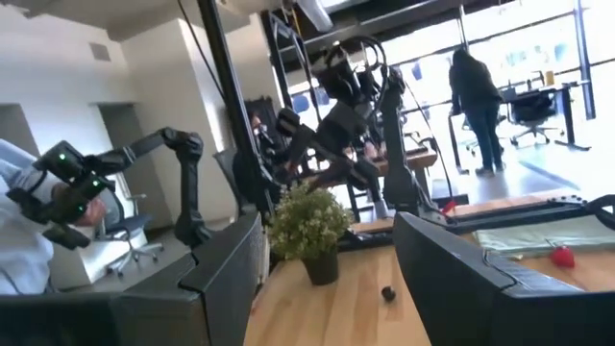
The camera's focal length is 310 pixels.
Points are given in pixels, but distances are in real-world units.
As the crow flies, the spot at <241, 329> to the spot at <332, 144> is 43 cm.
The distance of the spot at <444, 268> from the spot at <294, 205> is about 55 cm.
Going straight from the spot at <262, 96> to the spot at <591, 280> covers 472 cm.
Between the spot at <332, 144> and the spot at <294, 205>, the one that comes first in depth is the spot at <332, 144>.
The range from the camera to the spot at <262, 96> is 486 cm.
